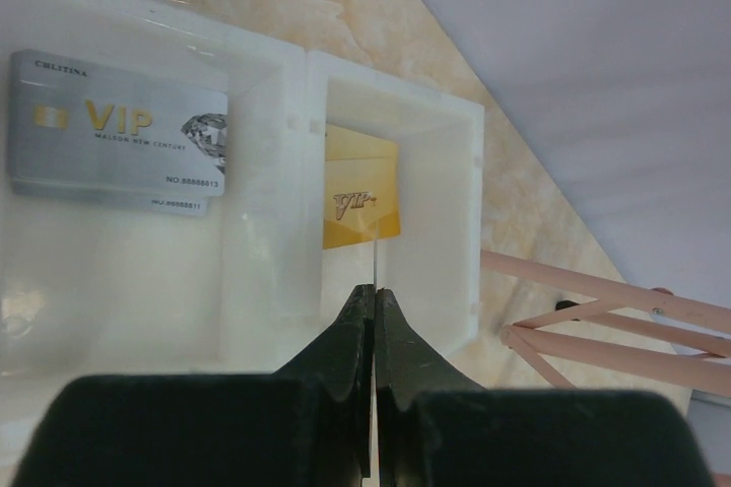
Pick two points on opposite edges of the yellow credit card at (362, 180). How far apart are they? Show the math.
True size ≈ 7.0 cm
Edge pixels: (362, 134), (362, 241)
Size in the image = 241 - 134 = 107 px
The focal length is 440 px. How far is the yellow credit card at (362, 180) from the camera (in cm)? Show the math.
Distance = focal length * true size / size in the image = 440 * 7.0 / 107 = 28.8 cm
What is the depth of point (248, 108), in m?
0.220
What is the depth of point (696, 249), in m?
0.453
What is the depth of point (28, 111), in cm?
18.1
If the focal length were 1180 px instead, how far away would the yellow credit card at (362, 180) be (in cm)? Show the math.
Distance = focal length * true size / size in the image = 1180 * 7.0 / 107 = 77.2 cm
